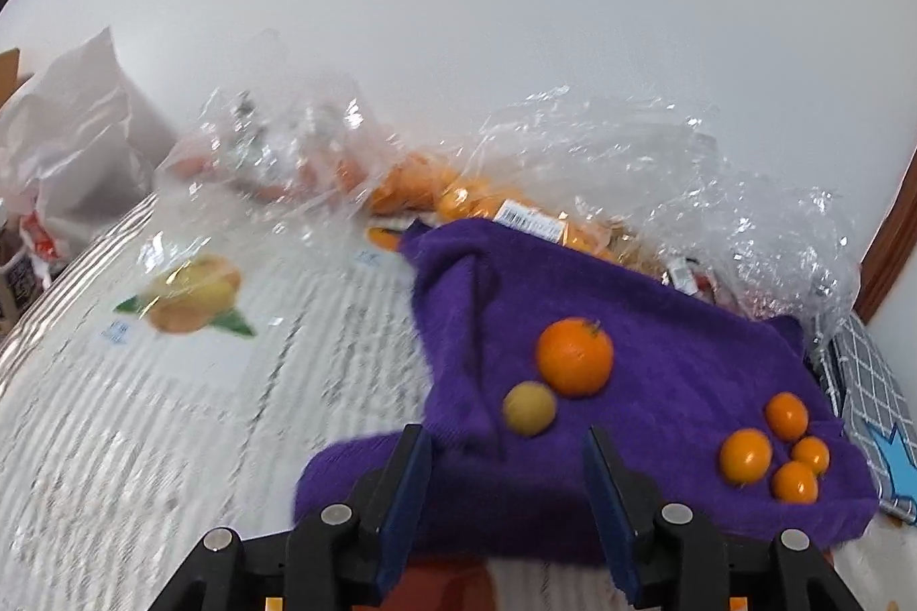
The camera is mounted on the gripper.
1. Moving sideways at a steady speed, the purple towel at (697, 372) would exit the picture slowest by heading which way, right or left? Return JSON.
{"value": "left"}
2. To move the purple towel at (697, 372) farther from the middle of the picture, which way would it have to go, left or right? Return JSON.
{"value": "right"}
